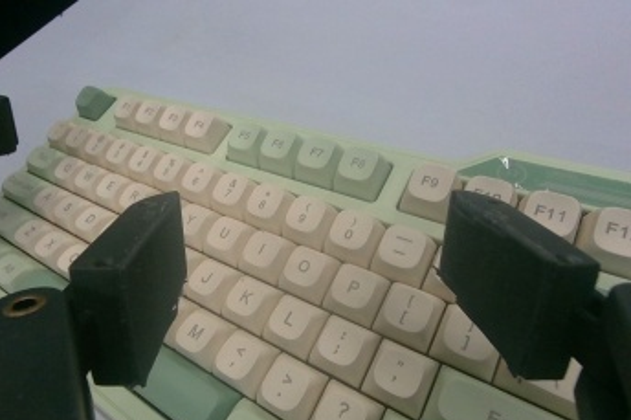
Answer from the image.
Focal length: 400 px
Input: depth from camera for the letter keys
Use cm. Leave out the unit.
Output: 14.3
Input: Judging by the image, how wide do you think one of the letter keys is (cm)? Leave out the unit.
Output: 1.7
